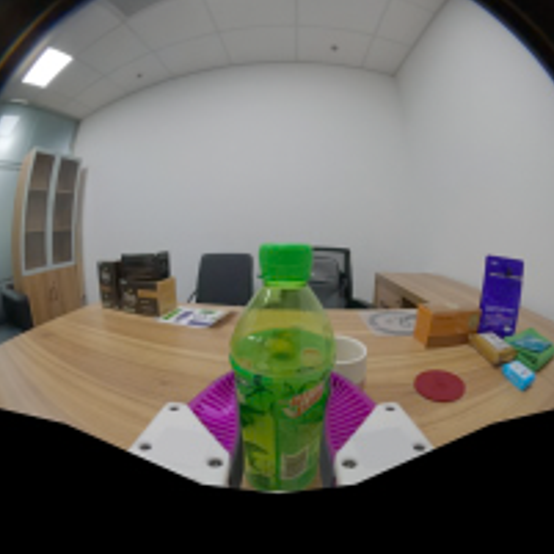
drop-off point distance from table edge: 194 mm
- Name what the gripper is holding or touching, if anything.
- a green plastic bottle
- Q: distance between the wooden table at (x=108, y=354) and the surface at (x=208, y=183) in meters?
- roughly 1.62 meters
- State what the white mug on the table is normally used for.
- holding drinks
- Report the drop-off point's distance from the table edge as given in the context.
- The drop-off point is given as 194 mm from the table edge.
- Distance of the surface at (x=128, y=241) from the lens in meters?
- About 1.83 meters from the camera.
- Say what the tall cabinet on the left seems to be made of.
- The cabinet seems to be made of wood with glass panels in its upper doors.
